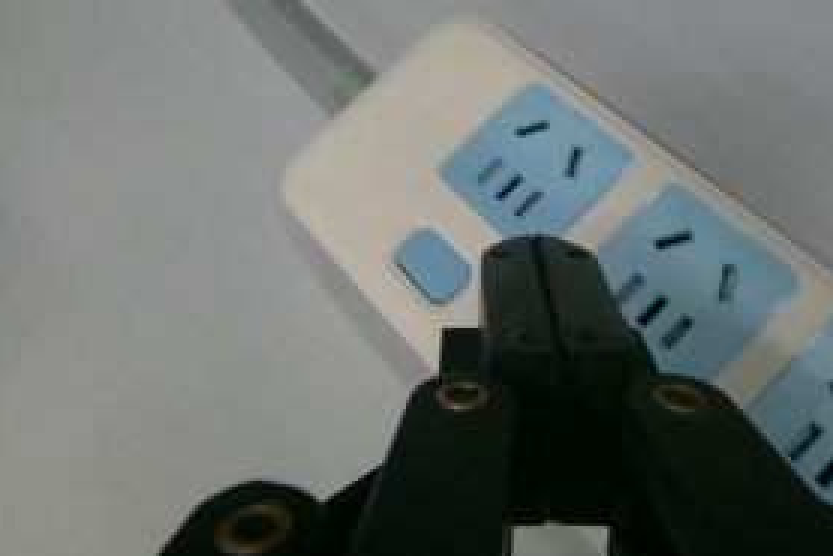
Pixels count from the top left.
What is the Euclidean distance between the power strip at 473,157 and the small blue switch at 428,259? 27 millimetres
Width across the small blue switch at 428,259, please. 11 millimetres
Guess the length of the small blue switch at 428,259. 18 millimetres
